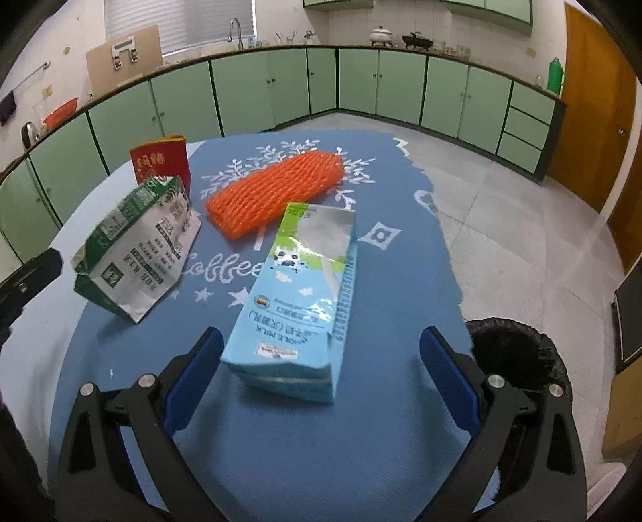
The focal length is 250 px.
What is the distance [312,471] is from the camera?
84mm

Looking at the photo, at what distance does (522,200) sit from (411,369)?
1.68m

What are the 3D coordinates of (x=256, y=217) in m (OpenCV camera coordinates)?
(-0.051, -0.035, 0.184)

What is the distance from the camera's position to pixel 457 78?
129.8 cm

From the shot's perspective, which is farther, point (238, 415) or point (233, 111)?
point (233, 111)

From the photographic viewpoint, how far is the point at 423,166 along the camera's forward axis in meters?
1.36

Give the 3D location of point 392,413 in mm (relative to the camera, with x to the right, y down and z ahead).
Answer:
(35, 75, 102)

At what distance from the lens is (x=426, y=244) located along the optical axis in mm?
171

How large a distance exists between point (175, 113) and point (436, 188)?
5.433 feet

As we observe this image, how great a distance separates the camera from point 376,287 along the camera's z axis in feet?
0.51

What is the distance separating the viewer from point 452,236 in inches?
36.55

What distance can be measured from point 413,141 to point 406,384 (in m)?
1.96

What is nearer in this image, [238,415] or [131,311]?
[238,415]

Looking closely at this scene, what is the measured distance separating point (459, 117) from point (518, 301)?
5.304 feet

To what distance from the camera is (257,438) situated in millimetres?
95

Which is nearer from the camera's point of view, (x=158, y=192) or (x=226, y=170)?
(x=158, y=192)

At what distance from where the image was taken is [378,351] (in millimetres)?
126

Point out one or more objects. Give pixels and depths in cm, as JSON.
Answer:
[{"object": "blue milk carton", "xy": [299, 297], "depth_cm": 11.3}]
